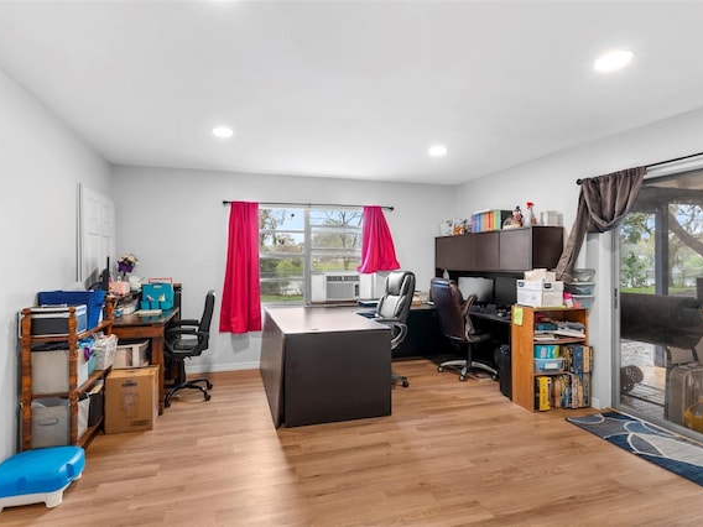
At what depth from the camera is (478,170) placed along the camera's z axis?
469 cm

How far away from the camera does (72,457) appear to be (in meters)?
2.19

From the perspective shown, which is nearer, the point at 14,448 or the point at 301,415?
the point at 14,448

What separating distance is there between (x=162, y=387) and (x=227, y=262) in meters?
1.72

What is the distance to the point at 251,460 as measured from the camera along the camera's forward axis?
2530 millimetres

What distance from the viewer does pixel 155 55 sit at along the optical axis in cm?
202

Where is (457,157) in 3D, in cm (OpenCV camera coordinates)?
(112, -112, 411)

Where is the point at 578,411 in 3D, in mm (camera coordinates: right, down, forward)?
(2013, 1313, 3470)

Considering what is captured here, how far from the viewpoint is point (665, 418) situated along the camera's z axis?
315 cm

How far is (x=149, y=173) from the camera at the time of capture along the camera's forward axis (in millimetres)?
4386

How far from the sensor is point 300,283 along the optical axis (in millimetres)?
5066

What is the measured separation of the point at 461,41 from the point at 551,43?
466 millimetres

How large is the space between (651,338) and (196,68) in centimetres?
391

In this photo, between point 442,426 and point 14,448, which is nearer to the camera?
point 14,448

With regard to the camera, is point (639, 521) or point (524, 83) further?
point (524, 83)

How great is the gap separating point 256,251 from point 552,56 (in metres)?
3.54

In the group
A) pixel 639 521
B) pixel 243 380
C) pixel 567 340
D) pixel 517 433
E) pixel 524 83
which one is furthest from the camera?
pixel 243 380

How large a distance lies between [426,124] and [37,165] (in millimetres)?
2812

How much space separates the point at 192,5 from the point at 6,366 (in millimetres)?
2235

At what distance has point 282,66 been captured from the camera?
7.06 feet

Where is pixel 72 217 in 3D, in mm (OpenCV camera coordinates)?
(-2276, -378, 3080)

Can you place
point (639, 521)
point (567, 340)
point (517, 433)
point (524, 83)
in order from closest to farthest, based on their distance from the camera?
point (639, 521) < point (524, 83) < point (517, 433) < point (567, 340)

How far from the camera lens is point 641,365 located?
132 inches
